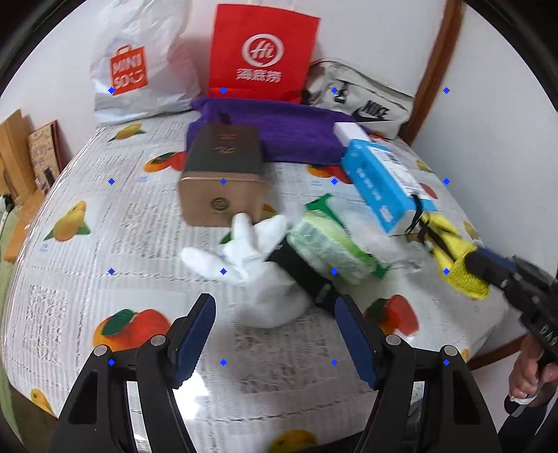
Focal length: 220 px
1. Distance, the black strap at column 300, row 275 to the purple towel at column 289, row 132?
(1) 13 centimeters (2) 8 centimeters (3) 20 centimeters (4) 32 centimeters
(4)
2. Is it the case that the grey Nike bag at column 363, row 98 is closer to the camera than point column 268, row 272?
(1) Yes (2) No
(2)
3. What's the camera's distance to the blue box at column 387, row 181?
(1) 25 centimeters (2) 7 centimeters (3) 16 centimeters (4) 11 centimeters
(1)
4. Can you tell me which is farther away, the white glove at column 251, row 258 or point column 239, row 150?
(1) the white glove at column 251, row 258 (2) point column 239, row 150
(2)
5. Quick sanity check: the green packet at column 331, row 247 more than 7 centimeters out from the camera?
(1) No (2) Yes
(2)
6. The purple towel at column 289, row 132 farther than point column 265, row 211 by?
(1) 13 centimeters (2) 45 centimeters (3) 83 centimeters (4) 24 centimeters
(1)
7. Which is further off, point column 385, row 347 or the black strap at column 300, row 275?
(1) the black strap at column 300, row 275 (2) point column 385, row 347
(1)
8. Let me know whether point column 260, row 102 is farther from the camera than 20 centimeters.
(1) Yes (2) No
(1)
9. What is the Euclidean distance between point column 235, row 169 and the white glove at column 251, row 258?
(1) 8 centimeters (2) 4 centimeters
(1)
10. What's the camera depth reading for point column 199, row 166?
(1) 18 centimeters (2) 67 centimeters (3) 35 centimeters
(1)
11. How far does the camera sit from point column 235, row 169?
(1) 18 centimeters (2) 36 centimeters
(1)
